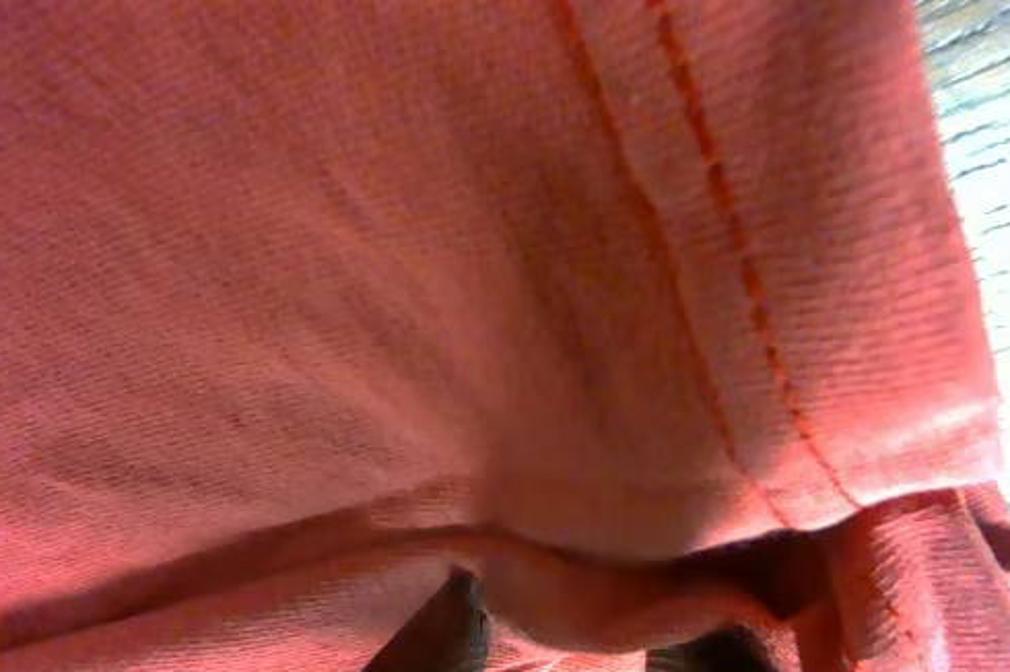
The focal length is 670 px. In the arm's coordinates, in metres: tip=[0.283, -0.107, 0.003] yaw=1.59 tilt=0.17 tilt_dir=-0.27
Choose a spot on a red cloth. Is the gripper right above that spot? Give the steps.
Red cloth: at (419, 287)
Where the gripper would land: (561, 614)
Gap right in the image ≈ -0.016 m
Gap up in the image ≈ 0.047 m
Image right, in the arm's axes = (cos(yaw), sin(yaw)) = (cos(1.59), sin(1.59)) = (-0.019, 1.000)
Image up, in the arm's axes = (-sin(yaw), cos(yaw)) = (-1.000, -0.019)
Move = gap right * image right + gap up * image up = -0.016 * (-0.019, 1.000) + 0.047 * (-1.000, -0.019) = (-0.047, -0.017) m
New position = tip + move = (0.283, -0.107) + (-0.047, -0.017) = (0.236, -0.124) m
Length of the move = sqrt((-0.047)^2 + (-0.017)^2) = 0.050 m
Lined up (within 0.02 m)? 0.050 >= 0.02, so no
